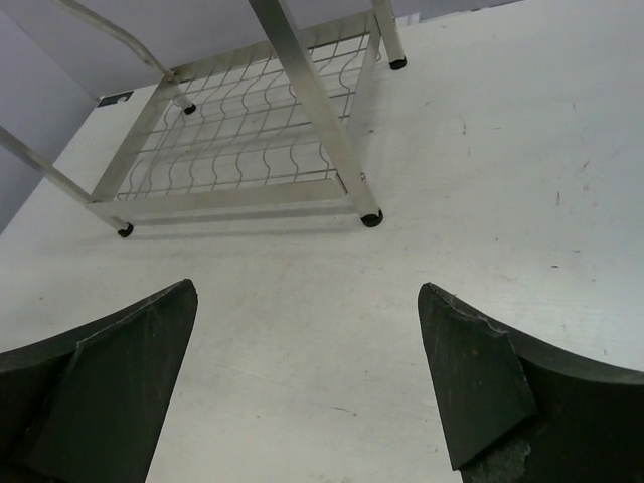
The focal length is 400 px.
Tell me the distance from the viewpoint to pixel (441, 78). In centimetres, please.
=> 49.3 centimetres.
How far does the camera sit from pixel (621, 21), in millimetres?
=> 427 millimetres.
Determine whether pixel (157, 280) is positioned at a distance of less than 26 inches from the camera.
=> Yes.
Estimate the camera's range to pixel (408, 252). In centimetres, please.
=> 38.1 centimetres.
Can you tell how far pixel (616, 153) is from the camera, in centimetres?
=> 34.9 centimetres.
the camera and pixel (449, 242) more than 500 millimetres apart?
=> No.
